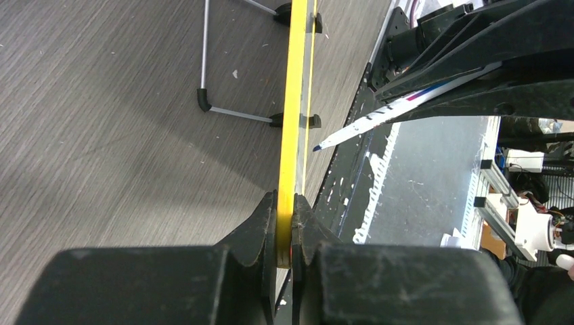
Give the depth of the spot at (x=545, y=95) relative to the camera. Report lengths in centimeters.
13.5 cm
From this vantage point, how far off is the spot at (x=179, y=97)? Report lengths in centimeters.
31.5 cm
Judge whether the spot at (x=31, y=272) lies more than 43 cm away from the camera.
No
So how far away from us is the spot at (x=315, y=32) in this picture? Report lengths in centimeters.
43.9 cm
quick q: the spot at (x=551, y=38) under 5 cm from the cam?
No
